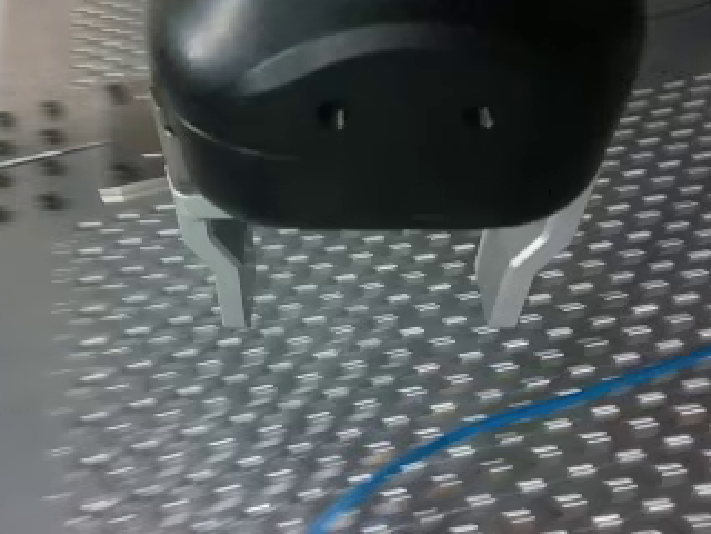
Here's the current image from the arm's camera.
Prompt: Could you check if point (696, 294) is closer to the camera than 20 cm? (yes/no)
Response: no

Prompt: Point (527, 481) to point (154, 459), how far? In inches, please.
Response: About 5.7 in, straight-line.

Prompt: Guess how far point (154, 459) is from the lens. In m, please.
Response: Close to 0.266 m.

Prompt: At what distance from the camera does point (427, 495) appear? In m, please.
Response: Roughly 0.254 m from the viewpoint.

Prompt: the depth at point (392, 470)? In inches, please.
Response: Looks like 10.3 in.

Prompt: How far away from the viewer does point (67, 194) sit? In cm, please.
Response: Approximately 37.3 cm.

